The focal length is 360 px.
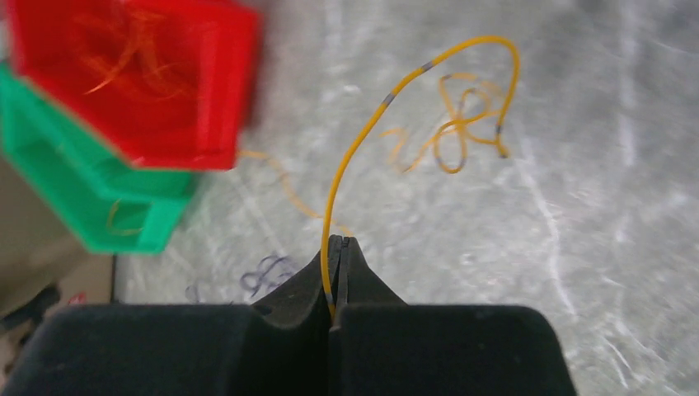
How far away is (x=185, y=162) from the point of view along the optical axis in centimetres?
26.0

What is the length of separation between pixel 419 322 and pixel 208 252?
42.1cm

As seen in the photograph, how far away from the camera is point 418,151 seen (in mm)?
226

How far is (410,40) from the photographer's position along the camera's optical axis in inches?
7.85

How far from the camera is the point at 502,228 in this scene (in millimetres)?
220

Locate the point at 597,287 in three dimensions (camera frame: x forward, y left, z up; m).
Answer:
(0.206, -0.140, -0.053)

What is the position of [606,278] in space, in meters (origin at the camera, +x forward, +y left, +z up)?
(0.201, -0.142, -0.047)

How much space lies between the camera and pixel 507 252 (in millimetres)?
225

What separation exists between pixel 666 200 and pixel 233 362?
215 millimetres

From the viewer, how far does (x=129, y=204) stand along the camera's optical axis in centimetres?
39.8

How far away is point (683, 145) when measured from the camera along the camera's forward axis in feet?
0.524

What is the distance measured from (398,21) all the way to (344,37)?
3.7 centimetres

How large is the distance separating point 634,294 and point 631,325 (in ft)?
0.074

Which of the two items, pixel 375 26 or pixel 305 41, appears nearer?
pixel 375 26

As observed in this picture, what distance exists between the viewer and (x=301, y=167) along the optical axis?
0.922 feet

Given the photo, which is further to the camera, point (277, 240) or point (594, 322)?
point (277, 240)

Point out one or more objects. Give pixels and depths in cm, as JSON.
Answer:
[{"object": "small curl", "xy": [454, 133], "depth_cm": 20.9}]

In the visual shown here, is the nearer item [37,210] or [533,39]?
[533,39]
